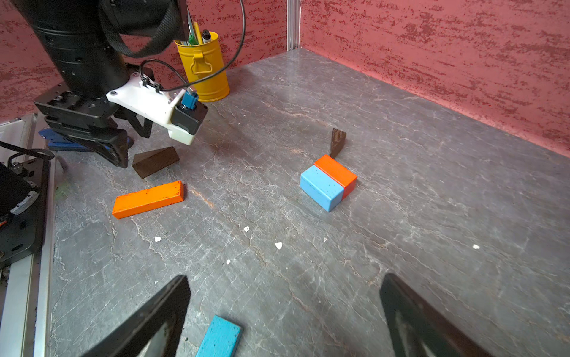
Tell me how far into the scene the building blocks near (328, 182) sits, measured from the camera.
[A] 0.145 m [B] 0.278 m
B

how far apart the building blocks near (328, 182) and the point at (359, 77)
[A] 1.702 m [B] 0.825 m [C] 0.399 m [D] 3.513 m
C

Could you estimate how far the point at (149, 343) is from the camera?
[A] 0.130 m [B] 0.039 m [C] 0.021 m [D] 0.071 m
D

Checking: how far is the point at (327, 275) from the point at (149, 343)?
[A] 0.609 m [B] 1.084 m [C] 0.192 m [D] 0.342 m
C

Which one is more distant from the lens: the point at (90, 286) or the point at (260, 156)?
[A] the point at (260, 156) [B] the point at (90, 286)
A

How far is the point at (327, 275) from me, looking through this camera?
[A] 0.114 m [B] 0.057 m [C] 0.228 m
C

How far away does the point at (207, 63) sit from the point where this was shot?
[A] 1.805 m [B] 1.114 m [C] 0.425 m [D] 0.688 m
C

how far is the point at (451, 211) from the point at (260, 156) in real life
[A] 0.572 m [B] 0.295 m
B

